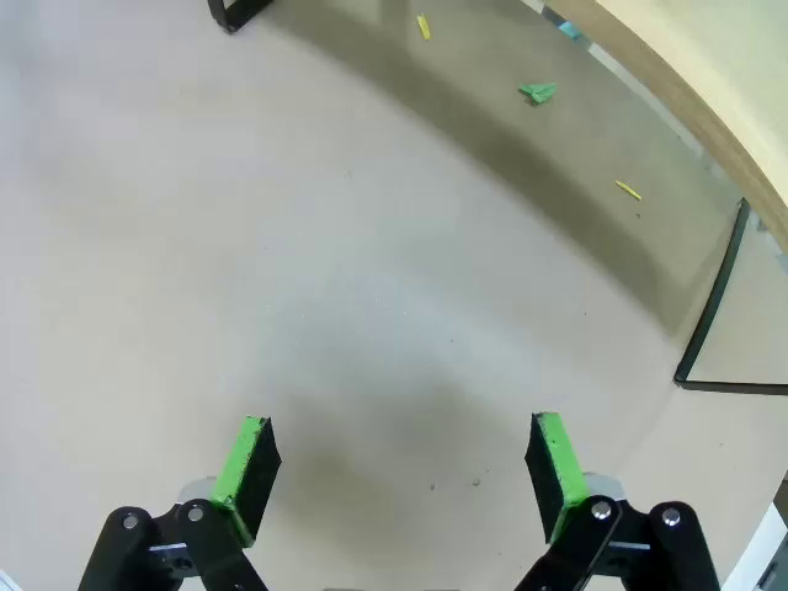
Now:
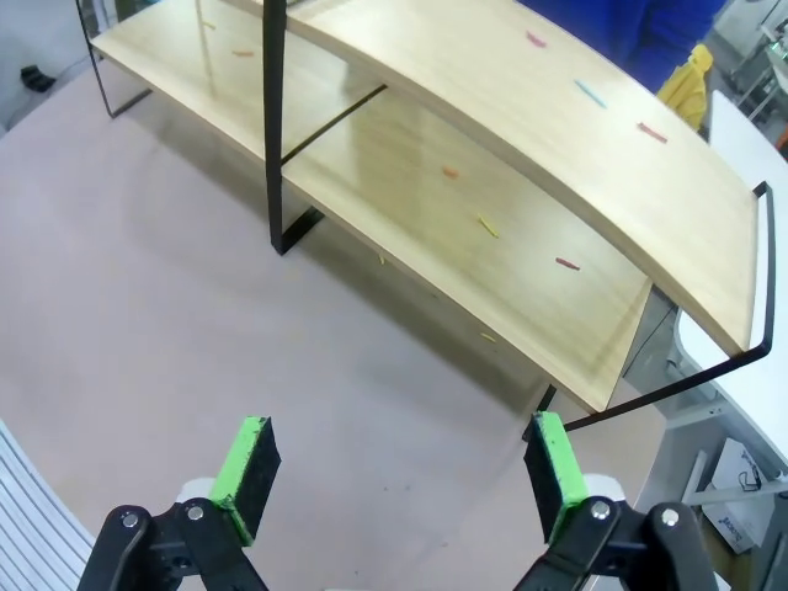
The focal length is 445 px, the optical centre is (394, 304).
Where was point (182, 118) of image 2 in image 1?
out of view
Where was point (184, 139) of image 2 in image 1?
out of view
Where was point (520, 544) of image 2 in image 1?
hidden
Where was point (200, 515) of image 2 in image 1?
on the gripper
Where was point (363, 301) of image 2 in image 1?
[392, 102]
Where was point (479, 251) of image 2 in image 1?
out of view
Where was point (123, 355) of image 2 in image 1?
out of view
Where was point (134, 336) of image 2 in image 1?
out of view
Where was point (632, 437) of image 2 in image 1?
out of view
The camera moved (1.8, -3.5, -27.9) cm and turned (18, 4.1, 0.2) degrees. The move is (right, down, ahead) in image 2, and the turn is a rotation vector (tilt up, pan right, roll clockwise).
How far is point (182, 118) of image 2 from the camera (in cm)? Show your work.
Same point in image 1: out of view, so can't triangulate
Estimated depth ≈ 62.1 cm
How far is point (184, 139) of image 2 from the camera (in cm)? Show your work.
Same point in image 1: out of view, so can't triangulate
Estimated depth ≈ 60.6 cm
